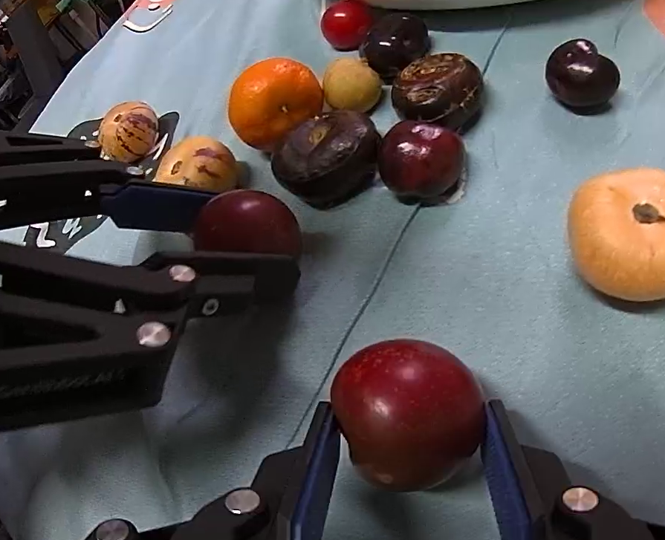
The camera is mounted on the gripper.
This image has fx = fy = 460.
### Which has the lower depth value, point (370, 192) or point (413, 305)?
Point (413, 305)

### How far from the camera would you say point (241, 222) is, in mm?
~154 mm

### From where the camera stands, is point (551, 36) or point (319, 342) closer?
Point (319, 342)

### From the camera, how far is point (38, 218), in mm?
~138 mm

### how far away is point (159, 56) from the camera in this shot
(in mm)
~354 mm

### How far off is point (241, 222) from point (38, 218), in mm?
~76 mm

